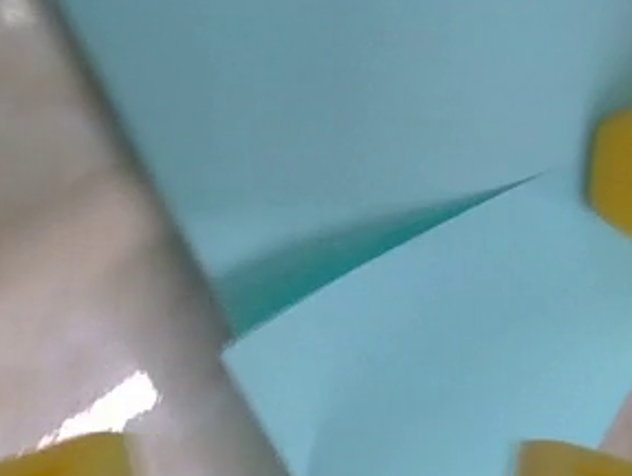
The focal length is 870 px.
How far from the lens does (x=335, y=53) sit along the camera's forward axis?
120 millimetres

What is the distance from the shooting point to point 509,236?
133mm

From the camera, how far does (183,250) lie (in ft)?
0.448

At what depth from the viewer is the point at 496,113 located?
12.6 cm

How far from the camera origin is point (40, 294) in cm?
12.2

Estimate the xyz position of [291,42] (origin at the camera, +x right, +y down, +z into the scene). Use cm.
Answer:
(-0.3, -2.7, 11.9)

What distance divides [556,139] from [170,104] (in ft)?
0.187

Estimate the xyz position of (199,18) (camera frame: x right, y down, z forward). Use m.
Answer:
(-0.016, -0.030, 0.117)

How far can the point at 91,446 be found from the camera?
0.287ft

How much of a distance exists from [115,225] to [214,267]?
0.016 meters

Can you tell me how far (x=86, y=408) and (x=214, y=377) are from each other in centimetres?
2.3

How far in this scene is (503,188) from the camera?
0.130 metres

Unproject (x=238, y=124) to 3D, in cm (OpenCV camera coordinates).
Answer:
(-1.1, -1.6, 12.2)

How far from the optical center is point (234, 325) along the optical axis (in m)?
0.131

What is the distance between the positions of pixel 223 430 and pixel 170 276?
0.029m

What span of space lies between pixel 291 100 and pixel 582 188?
0.047m

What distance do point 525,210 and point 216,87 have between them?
0.050 metres

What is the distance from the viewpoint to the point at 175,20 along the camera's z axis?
11.7 cm
